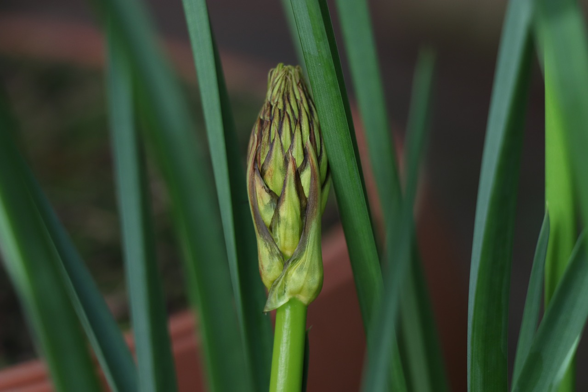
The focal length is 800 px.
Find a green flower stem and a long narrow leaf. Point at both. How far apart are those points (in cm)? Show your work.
Green flower stem: pixel (289, 348), depth ≈ 16.8 cm
Long narrow leaf: pixel (533, 299), depth ≈ 19.3 cm
Difference in the image plane ≈ 5.9 cm
Depth difference = 19.3 - 16.8 = 2.5 cm
Straight-line distance = √(difference in the image plane² + depth difference²) = √(5.9² + 2.5²) = 6.4 cm
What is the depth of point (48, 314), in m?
0.129
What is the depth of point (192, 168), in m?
0.122
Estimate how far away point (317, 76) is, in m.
0.167
